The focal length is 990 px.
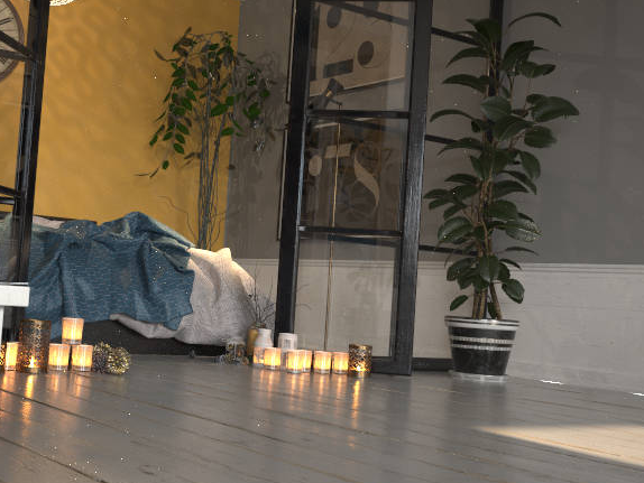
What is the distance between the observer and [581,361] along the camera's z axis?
5.02 metres

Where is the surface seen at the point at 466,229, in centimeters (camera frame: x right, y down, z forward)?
(66, -6, 468)

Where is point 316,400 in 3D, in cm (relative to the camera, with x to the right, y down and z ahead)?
(-2, 52, 327)

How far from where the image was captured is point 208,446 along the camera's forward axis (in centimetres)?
213

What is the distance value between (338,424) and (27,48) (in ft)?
6.67

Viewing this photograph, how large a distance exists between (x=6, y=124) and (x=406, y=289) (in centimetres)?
196

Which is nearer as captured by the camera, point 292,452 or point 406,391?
point 292,452

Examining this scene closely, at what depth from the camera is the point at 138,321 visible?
15.2ft

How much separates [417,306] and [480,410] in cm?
187

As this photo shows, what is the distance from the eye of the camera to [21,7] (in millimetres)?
3698

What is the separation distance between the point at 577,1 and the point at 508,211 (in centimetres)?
139

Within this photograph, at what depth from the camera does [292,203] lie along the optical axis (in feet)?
15.4

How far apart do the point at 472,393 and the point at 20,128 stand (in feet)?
6.76

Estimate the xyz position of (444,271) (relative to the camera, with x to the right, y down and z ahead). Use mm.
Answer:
(645, 160, 5346)

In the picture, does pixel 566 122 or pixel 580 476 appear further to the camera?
pixel 566 122

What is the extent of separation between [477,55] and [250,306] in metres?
1.70

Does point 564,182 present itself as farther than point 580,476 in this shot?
Yes

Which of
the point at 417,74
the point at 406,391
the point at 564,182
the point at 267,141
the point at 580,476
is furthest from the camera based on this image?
the point at 267,141

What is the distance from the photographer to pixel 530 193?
5364 millimetres

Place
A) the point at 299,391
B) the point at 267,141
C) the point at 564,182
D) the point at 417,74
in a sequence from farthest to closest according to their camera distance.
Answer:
the point at 267,141, the point at 564,182, the point at 417,74, the point at 299,391

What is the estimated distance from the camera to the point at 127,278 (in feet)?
15.3

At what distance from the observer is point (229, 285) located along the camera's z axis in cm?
499

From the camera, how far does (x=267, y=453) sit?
2102 millimetres
